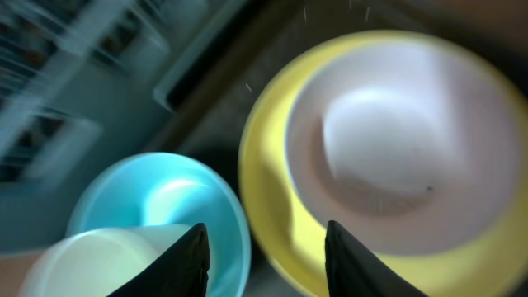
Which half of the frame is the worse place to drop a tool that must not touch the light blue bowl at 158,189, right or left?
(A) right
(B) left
B
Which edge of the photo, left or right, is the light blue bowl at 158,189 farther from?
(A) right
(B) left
A
